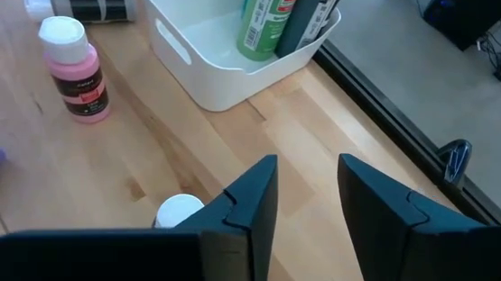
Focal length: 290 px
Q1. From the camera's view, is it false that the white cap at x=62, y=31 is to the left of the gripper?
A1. no

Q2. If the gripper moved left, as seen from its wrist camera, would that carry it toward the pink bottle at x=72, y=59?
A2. yes

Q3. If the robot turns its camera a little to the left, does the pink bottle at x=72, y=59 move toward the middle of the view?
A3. yes

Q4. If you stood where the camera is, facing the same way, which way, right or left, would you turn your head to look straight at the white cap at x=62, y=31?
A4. left

